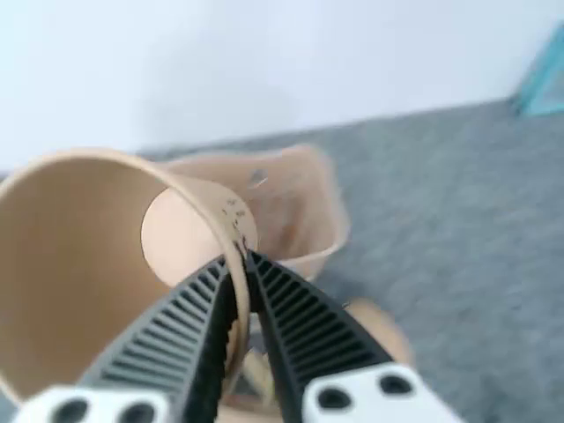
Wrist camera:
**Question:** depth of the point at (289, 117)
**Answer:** It's about 42.4 centimetres away.

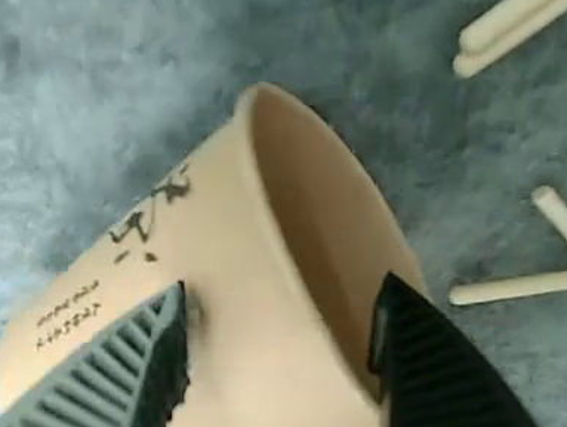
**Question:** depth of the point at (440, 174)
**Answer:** It's about 16.8 centimetres away.

